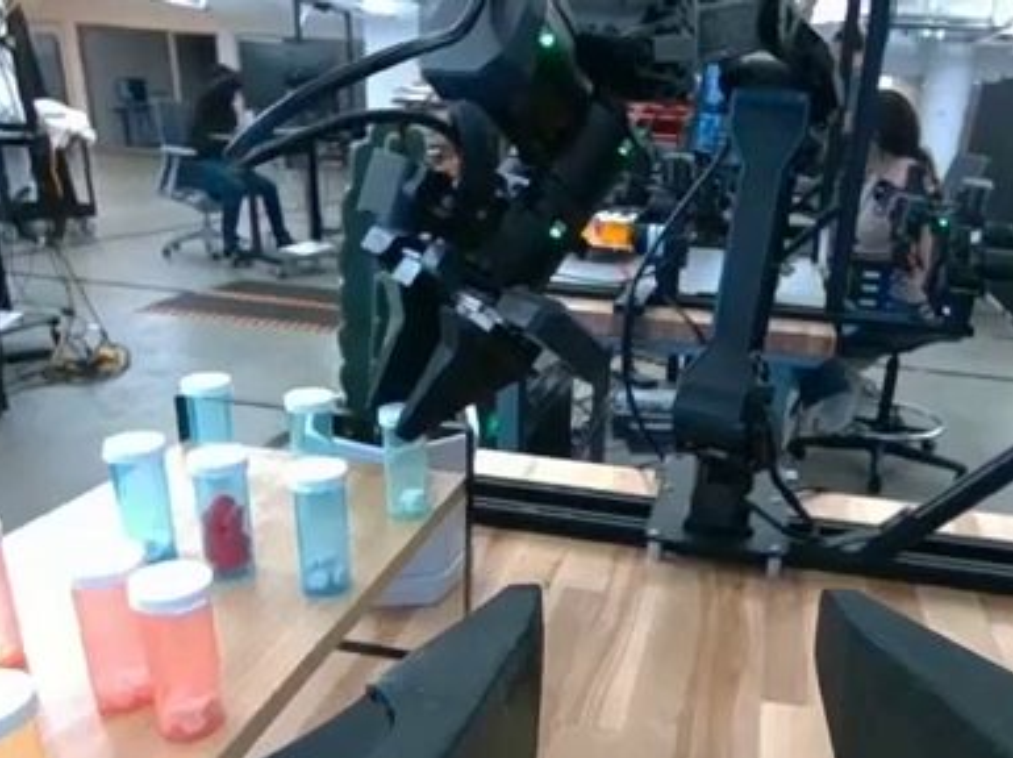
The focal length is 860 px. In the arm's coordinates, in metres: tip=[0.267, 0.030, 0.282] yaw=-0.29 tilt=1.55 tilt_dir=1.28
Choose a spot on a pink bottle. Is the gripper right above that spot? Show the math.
Pink bottle: at (114, 646)
Going straight down, the gripper lands: below the image
Offset right in the image ≈ -0.187 m
Offset up in the image ≈ 0.168 m
Image right, in the arm's axes = (cos(yaw), sin(yaw)) = (cos(-0.29), sin(-0.29)) = (0.958, -0.286)
Image up, in the arm's axes = (-sin(yaw), cos(yaw)) = (0.286, 0.958)
Move = offset right · image right + offset up · image up = -0.187 · (0.958, -0.286) + 0.168 · (0.286, 0.958) = (-0.131, 0.214) m
Target = tip + move = (0.267, 0.030) + (-0.131, 0.214) = (0.136, 0.244) m
Length of the move = √((-0.131)² + 0.214²) = 0.251 m
Lined up (within 0.02 m)? 0.251 ≥ 0.02, so no
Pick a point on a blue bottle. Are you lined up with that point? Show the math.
Blue bottle: at (135, 448)
Going straight down, the gripper lands: below the image
Offset right in the image ≈ -0.232 m
Offset up in the image ≈ 0.278 m
Image right, in the arm's axes = (cos(yaw), sin(yaw)) = (cos(-0.29), sin(-0.29)) = (0.958, -0.286)
Image up, in the arm's axes = (-sin(yaw), cos(yaw)) = (0.286, 0.958)
Move = offset right · image right + offset up · image up = -0.232 · (0.958, -0.286) + 0.278 · (0.286, 0.958) = (-0.143, 0.333) m
Target = tip + move = (0.267, 0.030) + (-0.143, 0.333) = (0.124, 0.363) m
Length of the move = √((-0.143)² + 0.333²) = 0.362 m
Lined up (within 0.02 m)? 0.362 ≥ 0.02, so no
